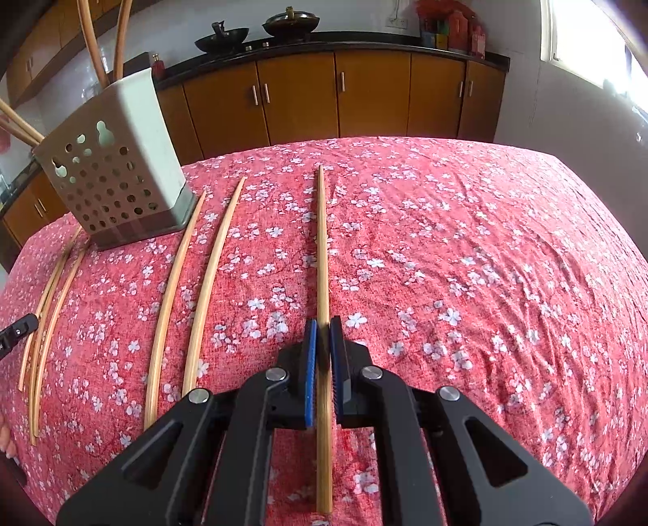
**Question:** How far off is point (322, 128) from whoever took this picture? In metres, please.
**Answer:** The depth is 1.207 m.

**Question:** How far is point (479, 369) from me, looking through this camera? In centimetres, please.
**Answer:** Somewhere near 10.6 cm.

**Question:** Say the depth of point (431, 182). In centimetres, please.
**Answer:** Depth: 22.1 cm.

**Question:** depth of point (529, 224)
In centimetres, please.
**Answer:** 17.8 cm from the camera.

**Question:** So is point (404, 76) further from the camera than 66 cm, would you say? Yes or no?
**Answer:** Yes.

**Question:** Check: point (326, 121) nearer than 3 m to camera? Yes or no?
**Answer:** Yes.

